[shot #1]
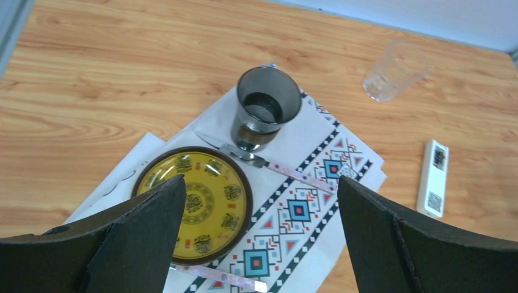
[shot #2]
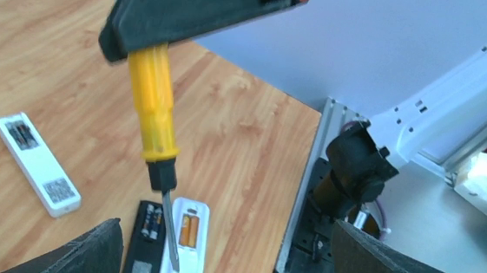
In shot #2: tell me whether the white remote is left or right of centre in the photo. left
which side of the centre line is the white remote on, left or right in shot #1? right
